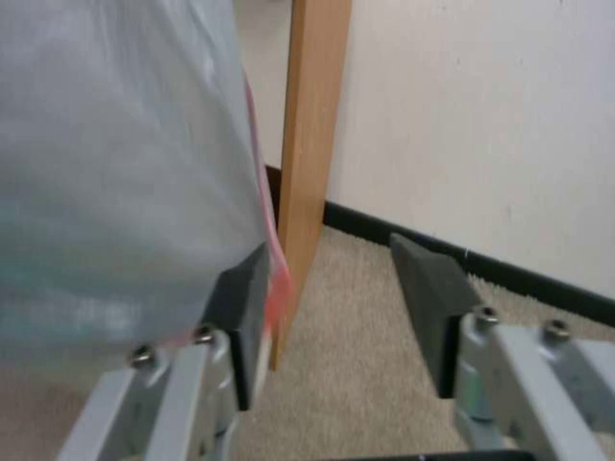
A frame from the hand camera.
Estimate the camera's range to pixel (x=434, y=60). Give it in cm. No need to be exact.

62 centimeters

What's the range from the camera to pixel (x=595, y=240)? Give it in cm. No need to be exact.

69 centimeters

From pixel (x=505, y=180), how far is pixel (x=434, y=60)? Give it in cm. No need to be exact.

26 centimeters

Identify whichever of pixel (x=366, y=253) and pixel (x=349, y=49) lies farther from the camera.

pixel (x=366, y=253)

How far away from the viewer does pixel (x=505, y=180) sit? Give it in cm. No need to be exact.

68 centimeters

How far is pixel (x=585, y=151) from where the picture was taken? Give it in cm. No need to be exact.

62 centimeters

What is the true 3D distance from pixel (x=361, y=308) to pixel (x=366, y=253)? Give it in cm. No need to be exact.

14 centimeters

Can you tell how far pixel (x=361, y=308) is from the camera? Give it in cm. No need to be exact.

65 centimeters

